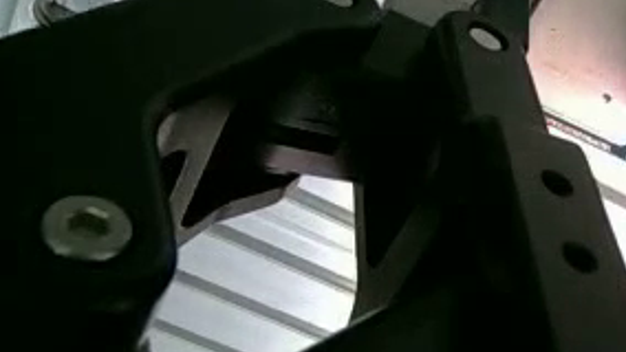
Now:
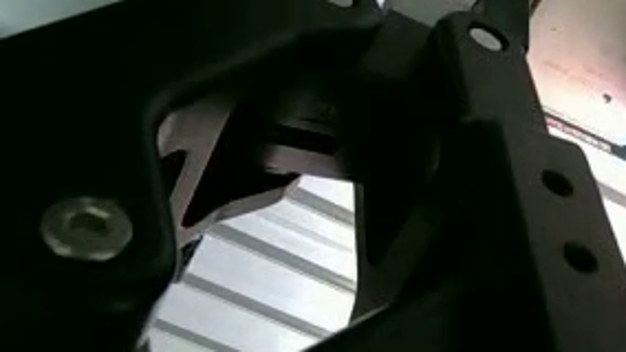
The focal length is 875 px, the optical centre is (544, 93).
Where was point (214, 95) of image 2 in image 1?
on the gripper
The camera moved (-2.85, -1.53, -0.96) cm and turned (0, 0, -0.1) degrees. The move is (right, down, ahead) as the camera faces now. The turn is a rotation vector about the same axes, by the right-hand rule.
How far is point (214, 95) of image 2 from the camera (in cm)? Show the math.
Same point in image 1: it moves with the camera, so can't triangulate
Estimated depth: about 8.9 cm
